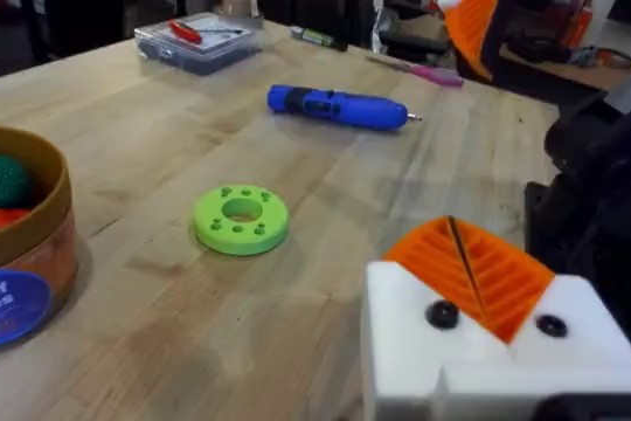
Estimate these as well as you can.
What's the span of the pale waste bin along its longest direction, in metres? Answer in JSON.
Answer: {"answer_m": null}
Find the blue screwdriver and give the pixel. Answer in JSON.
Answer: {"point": [338, 109]}
